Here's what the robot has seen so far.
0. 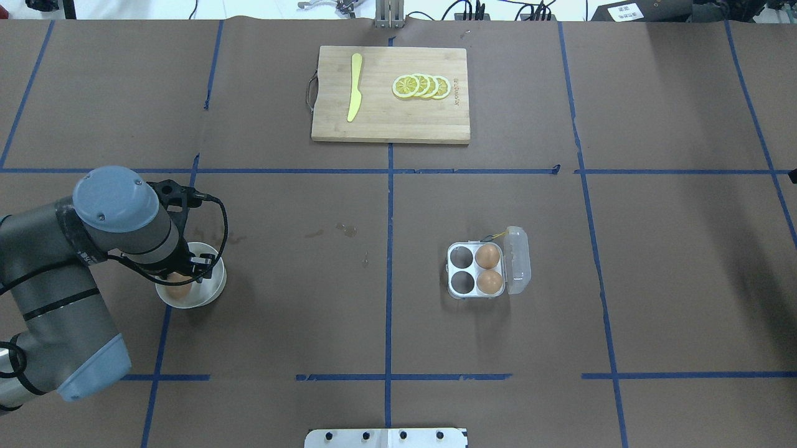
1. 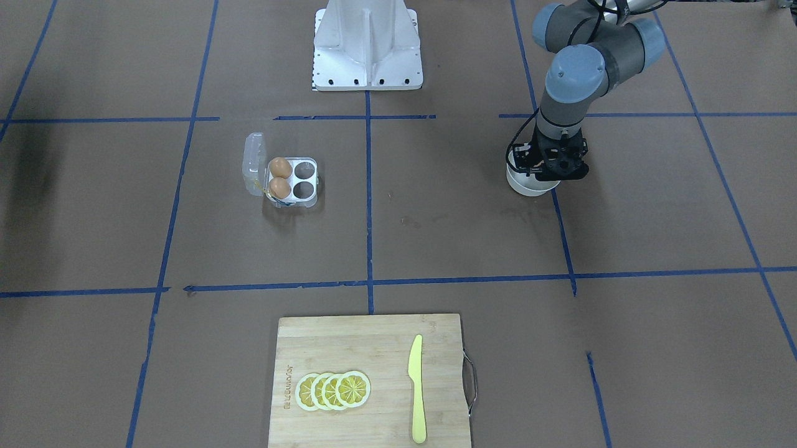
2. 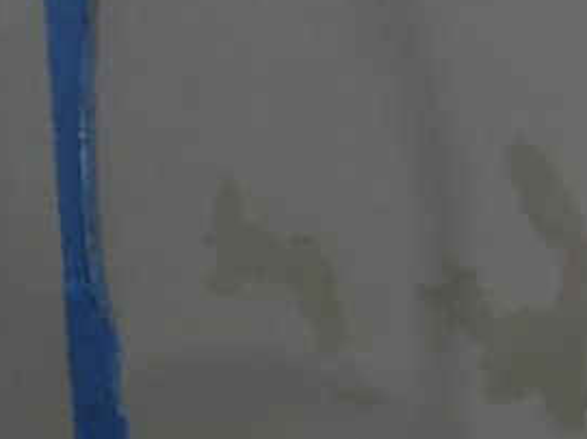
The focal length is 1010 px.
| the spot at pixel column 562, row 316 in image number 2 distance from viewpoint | 16.8 centimeters |
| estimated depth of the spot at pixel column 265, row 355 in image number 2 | 17.2 centimeters |
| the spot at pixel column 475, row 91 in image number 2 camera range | 17.0 centimeters |
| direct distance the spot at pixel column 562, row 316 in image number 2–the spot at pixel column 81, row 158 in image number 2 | 8.5 centimeters |
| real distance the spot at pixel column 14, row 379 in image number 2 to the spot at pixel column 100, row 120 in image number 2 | 4.9 centimeters |
